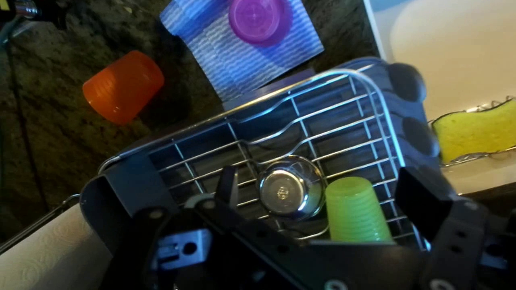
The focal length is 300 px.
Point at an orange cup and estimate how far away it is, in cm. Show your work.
Pixel: (125, 86)
Edges: (95, 111), (157, 65)
Size in the image = √((157 − 95)² + (111 − 65)²) = 77 px
Actual size ≈ 10.1 cm
Distance from the camera = focal length × actual size ÷ size in the image = 300 × 10.1 ÷ 77 = 39.4 cm
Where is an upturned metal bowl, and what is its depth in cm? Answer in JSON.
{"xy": [284, 191], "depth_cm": 34.3}
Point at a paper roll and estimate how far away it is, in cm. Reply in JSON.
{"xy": [52, 250], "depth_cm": 42.4}
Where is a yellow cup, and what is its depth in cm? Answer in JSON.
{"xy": [357, 211], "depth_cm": 34.3}
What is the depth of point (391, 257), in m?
0.09
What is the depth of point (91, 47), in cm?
43.3
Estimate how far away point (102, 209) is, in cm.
35.6
